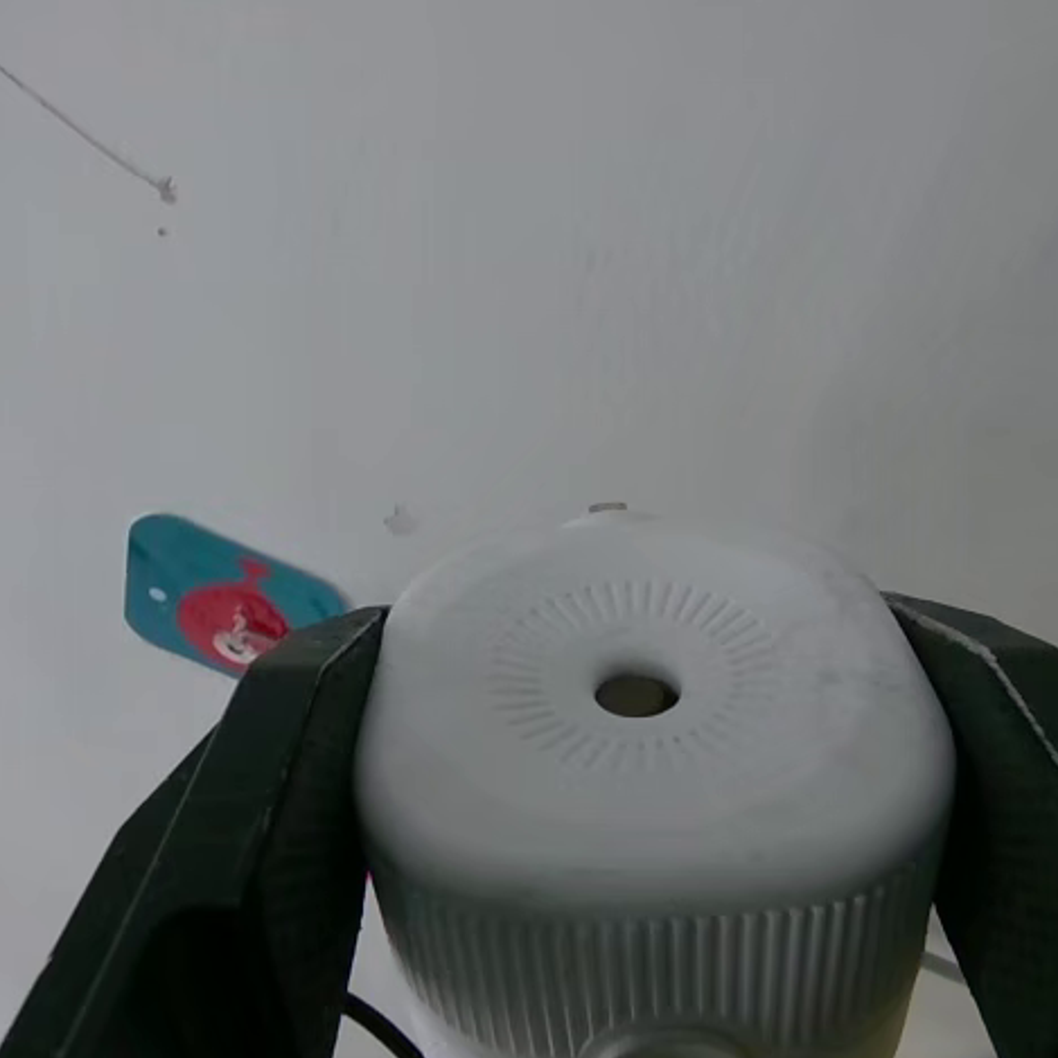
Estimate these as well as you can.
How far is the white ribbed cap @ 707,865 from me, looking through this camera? roughly 6.6cm
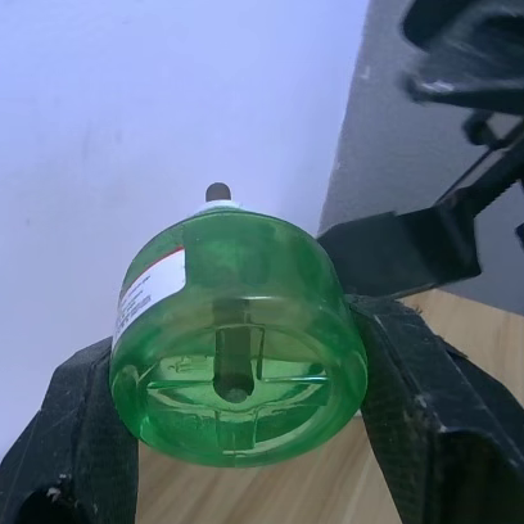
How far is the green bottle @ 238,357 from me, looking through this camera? roughly 7.8cm
